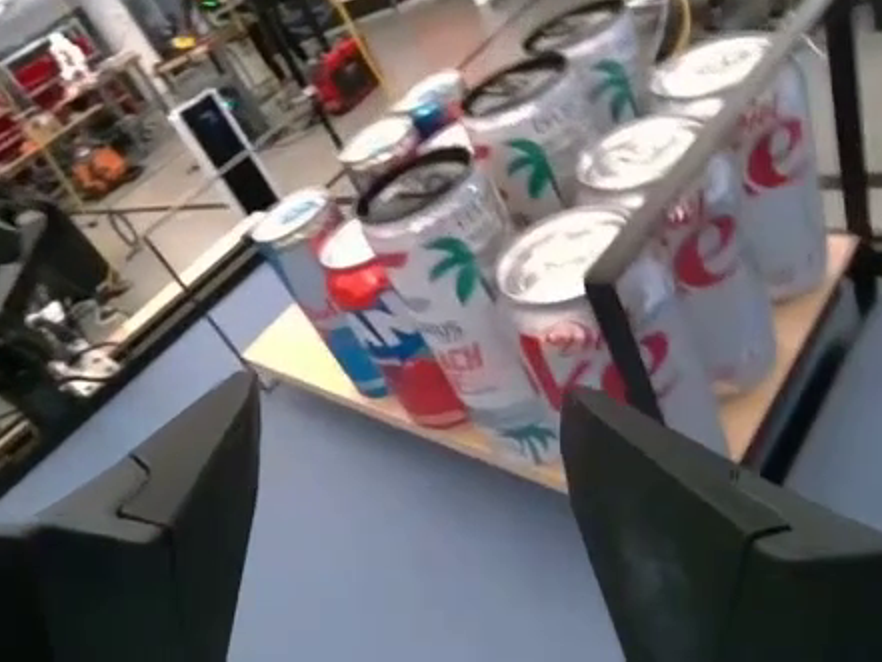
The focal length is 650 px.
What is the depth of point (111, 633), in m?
0.05
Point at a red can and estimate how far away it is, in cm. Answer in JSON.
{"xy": [363, 295], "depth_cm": 32.1}
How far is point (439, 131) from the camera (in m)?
0.39
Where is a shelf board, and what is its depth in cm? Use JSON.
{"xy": [287, 353], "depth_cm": 54.0}
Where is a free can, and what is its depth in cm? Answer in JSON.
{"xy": [545, 263], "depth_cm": 23.9}
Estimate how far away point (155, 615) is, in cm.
6.1
